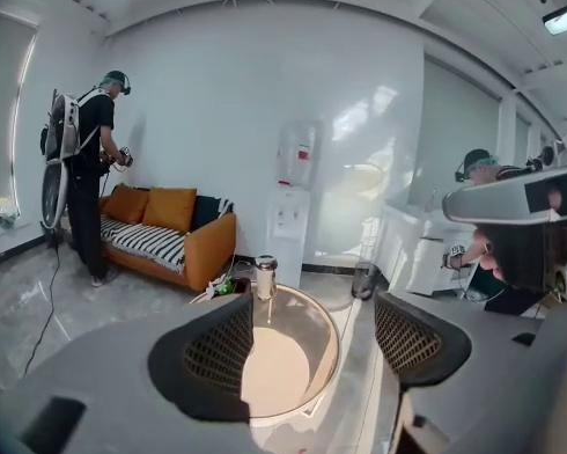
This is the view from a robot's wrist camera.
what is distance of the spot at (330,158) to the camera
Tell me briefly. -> Looks like 1.42 m.
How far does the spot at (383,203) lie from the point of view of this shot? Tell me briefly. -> Around 1.49 m.
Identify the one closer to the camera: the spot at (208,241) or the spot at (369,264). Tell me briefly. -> The spot at (208,241) sits closer.
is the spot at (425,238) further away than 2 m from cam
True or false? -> False
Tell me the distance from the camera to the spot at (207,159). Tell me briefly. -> About 1.56 m from the camera.
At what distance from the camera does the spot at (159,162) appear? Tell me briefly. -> Depth: 1.62 m.
